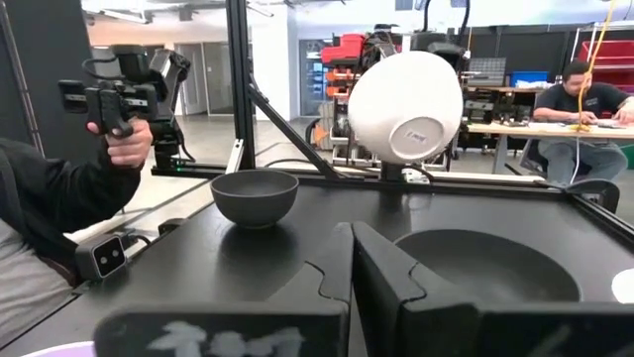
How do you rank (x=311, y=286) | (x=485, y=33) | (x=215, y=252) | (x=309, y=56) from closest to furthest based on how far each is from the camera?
(x=311, y=286) < (x=215, y=252) < (x=485, y=33) < (x=309, y=56)

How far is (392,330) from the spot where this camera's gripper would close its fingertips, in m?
0.047

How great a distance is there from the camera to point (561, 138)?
6.084ft

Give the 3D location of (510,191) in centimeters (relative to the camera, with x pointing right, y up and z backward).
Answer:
(41.0, -2.7, -67.5)

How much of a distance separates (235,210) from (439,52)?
1.316ft

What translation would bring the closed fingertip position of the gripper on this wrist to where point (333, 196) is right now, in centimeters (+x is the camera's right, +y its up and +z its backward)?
(2.1, -1.8, -56.3)

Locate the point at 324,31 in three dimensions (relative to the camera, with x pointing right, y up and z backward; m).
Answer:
(0.088, 2.091, -4.500)

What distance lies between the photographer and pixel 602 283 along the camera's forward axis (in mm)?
387

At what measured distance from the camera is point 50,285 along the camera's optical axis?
397mm

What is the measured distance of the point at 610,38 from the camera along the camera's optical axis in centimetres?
309.8

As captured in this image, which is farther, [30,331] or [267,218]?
[267,218]

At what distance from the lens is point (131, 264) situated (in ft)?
1.422

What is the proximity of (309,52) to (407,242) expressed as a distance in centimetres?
460.3

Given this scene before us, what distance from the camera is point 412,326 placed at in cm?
5.4

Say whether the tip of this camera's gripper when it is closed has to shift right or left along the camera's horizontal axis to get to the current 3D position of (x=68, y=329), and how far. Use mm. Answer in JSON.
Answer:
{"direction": "left", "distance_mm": 265}

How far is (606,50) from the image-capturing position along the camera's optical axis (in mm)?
3083

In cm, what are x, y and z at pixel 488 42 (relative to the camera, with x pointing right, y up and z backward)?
(187.7, 150.8, -348.4)

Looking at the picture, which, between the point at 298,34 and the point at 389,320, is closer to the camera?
the point at 389,320

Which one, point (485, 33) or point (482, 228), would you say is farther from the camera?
point (485, 33)

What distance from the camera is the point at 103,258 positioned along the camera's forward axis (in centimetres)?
39.8

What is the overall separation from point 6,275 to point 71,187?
0.172 m

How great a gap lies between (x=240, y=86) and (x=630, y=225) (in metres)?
0.756

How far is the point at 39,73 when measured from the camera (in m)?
2.008

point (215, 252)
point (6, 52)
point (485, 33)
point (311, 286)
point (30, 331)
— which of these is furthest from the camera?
point (485, 33)

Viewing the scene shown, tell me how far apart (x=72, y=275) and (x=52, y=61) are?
2382mm

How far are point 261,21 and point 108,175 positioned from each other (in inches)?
178.63

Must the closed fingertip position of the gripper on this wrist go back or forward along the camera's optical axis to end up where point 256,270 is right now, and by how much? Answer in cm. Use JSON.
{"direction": "forward", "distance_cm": 31.2}
